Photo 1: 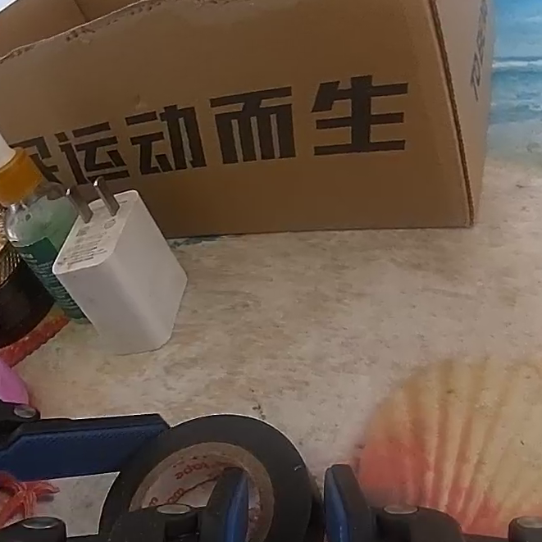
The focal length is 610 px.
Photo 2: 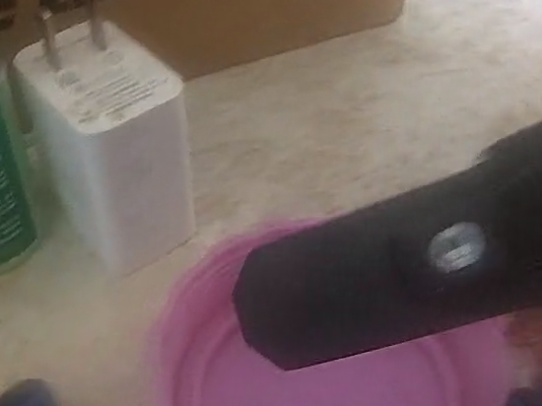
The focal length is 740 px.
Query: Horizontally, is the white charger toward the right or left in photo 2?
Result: left
